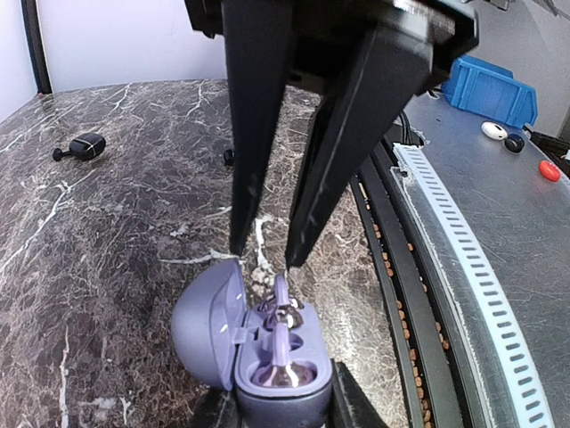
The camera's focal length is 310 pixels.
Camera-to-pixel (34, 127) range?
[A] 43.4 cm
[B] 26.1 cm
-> [A]
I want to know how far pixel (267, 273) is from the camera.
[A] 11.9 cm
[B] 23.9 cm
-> [B]
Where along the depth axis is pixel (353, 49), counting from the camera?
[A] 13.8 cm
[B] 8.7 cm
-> [B]
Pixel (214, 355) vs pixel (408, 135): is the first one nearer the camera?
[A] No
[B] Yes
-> [B]
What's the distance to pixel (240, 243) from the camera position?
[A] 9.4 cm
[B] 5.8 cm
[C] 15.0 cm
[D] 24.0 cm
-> [A]
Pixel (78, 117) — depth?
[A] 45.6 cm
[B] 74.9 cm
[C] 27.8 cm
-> [A]
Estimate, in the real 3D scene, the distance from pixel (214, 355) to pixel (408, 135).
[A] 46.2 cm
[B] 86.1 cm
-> [A]
